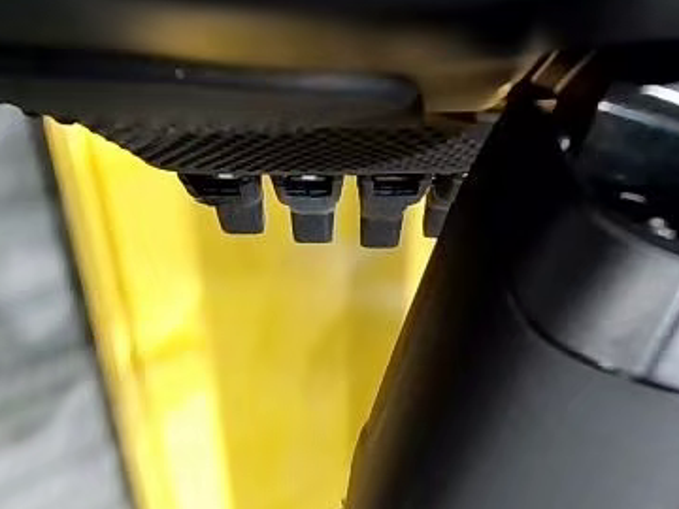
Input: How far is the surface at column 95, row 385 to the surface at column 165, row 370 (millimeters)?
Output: 189 mm.
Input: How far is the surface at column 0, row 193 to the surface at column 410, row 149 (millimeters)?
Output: 598 mm.
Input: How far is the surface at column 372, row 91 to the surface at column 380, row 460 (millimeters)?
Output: 40 mm.
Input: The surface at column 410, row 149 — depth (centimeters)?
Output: 9 cm.
